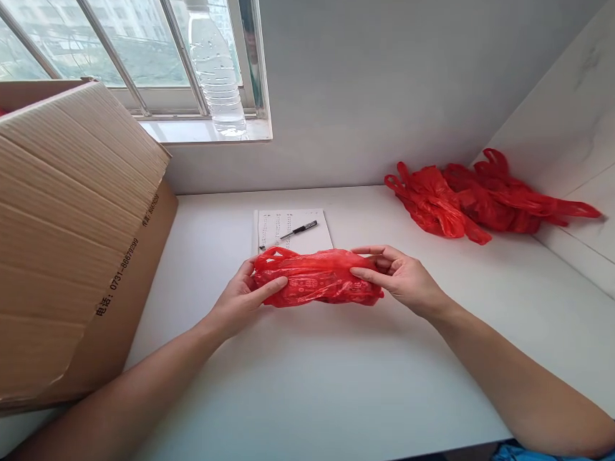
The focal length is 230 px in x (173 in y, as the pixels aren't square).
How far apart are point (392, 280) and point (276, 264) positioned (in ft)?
0.51

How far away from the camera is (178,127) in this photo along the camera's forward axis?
1.855ft

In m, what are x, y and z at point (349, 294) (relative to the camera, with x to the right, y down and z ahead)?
(0.054, 0.109, 0.288)

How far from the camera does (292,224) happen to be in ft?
1.56

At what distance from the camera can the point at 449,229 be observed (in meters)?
0.42

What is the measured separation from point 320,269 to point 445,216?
30.4 cm

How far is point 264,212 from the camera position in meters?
0.51

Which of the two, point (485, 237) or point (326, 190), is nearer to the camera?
point (485, 237)

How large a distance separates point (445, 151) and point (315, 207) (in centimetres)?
37.4

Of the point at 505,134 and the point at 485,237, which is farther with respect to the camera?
the point at 505,134

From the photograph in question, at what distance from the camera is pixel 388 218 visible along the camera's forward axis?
517 mm

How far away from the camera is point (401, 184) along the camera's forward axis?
22.11 inches

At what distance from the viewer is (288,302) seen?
0.955 feet

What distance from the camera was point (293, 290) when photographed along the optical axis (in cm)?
29.1

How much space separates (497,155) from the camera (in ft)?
1.77

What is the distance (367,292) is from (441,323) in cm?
9.1

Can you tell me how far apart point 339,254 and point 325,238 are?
0.14 m

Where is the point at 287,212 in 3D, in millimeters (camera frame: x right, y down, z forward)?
(-45, -54, 510)

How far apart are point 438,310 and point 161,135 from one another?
0.75 meters

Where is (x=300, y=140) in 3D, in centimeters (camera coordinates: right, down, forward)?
(-1.5, -26.1, 50.9)
